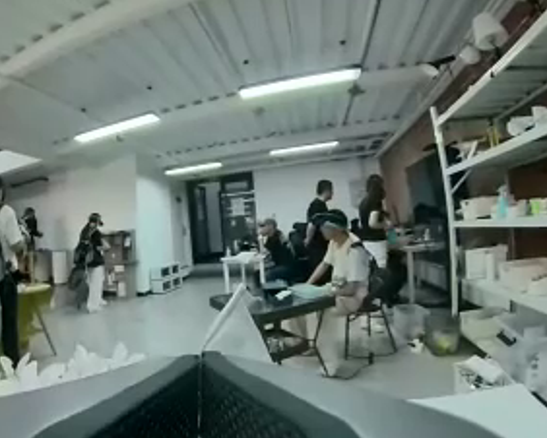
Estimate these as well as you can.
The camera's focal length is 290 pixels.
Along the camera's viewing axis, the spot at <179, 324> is 339.4 cm out.
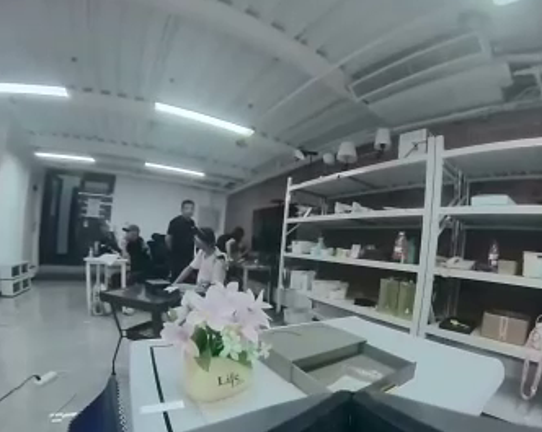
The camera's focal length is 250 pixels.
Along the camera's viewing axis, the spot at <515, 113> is 152.0 cm out.
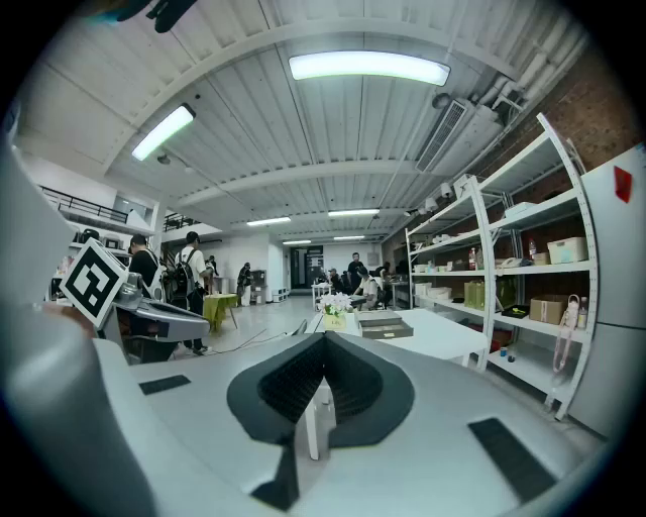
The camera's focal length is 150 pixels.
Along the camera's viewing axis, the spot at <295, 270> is 560.6 cm out.
